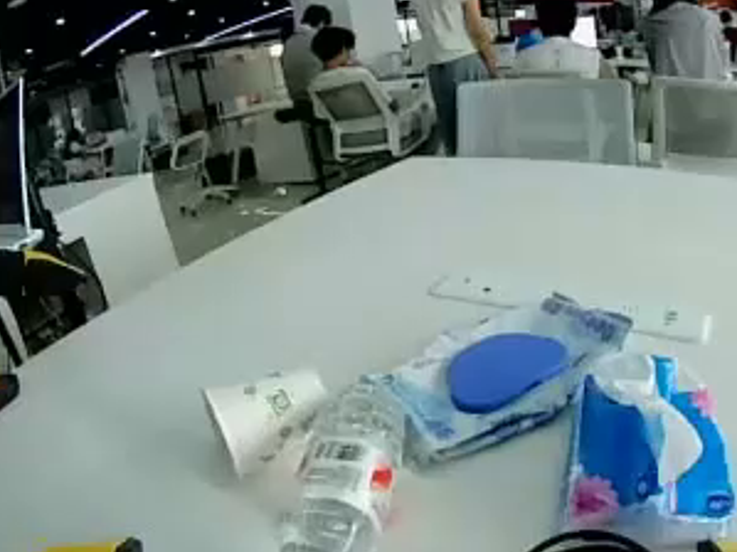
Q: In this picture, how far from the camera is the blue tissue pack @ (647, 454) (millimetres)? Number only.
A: 261
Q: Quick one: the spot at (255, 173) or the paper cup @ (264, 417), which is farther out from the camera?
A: spot at (255, 173)
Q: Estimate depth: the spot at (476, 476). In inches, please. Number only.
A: 13.0
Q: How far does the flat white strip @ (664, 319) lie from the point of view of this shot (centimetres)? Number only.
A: 45.1
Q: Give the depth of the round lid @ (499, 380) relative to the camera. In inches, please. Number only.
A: 15.9
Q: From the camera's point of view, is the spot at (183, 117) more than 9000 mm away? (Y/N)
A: N
